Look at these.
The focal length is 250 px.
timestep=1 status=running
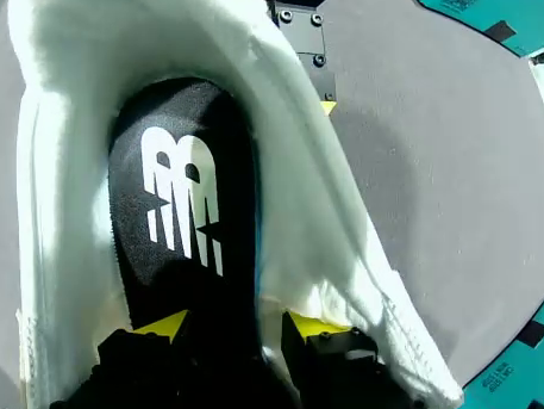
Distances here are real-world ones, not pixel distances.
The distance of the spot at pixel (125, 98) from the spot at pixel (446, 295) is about 9.9 inches.
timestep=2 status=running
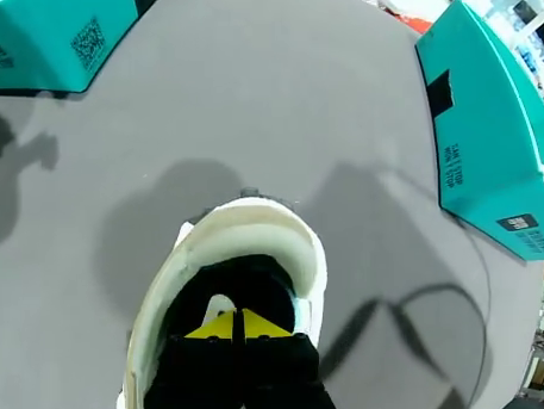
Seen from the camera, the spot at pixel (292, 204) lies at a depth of 8.0 inches.
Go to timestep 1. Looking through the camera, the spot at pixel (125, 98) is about 4.3 inches away.
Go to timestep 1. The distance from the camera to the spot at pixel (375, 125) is 5.7 inches.
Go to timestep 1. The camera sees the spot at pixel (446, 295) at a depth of 6.0 inches.
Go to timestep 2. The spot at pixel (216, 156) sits 7.8 inches from the camera.
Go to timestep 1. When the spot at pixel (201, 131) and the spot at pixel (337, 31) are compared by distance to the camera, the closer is the spot at pixel (201, 131).
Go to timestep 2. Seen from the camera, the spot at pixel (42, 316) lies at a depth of 5.1 inches.
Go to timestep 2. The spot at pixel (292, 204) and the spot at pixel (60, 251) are 7.8 inches apart.
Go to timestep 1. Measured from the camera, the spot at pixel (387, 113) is 5.8 inches away.
